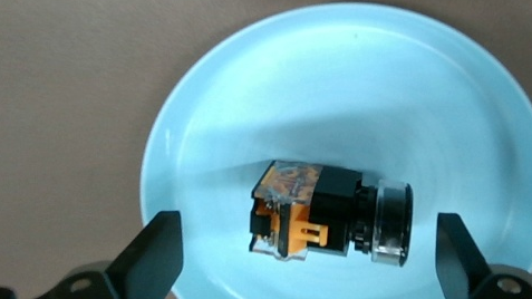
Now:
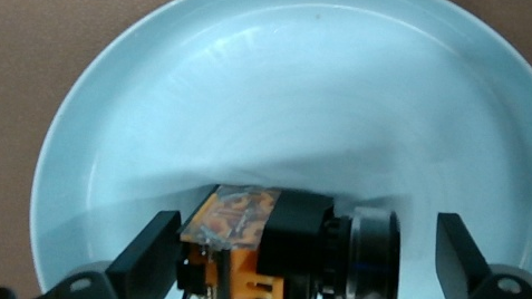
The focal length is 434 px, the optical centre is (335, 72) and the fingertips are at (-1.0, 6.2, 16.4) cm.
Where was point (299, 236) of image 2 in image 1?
[339, 198]
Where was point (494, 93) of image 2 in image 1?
[488, 99]
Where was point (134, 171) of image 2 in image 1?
[212, 148]
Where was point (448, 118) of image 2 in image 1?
[452, 116]
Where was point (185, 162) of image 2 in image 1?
[251, 142]
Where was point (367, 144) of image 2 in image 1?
[389, 132]
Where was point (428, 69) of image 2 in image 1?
[439, 78]
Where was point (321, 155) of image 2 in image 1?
[353, 140]
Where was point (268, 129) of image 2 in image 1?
[314, 119]
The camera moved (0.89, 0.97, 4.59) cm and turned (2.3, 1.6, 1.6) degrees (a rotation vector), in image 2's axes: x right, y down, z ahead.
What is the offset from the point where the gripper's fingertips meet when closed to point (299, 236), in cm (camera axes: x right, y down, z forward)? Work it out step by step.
Same point in image 1: (339, 198)
Lens distortion: small
Corrected for the turn = (339, 198) rotated by (-2.3, -1.6, -1.6) degrees = (331, 217)
Shift in x = 331 - 299 = 32 px
Pixels from centre = 331 - 335 = -4 px
Depth = (focal length · move right - pixels from centre · move ahead) / shift = (434 · 0.89 - (-4) · 4.59) / 32 = (386.26 - (-18.36)) / 32 = 404.62 / 32 = 12.6 cm
Right of the camera = (x - centre x) · depth / focal length = (299 - 335) · 12.6 / 434 = -1.0 cm
Down from the camera = (y - centre y) · depth / focal length = (236 - 72) · 12.6 / 434 = 4.8 cm
From the fingertips = (right, down, depth) - fingertips = (-1.0, 4.8, 12.6) - (-1.0, 6.2, 16.4) = (0.0, -1.4, -3.8) cm
Would the fingertips close on that exact spot? maybe
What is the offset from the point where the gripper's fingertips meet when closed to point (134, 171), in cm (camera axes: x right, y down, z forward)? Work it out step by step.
Same point in image 1: (212, 148)
Lens distortion: small
Corrected for the turn = (212, 148) rotated by (-2.3, -1.6, -1.6) degrees = (200, 170)
Shift in x = 200 - 134 = 66 px
Pixels from centre = 200 - 335 = -135 px
Depth = (focal length · move right - pixels from centre · move ahead) / shift = (434 · 0.89 - (-135) · 4.59) / 66 = (386.26 - (-619.65)) / 66 = 1005.91 / 66 = 15.2 cm
Right of the camera = (x - centre x) · depth / focal length = (134 - 335) · 15.2 / 434 = -7.0 cm
Down from the camera = (y - centre y) · depth / focal length = (171 - 72) · 15.2 / 434 = 3.5 cm
From the fingertips = (right, down, depth) - fingertips = (-7.0, 3.5, 15.2) - (-1.0, 6.2, 16.4) = (-6.0, -2.7, -1.2) cm
Would the fingertips close on that exact spot? no
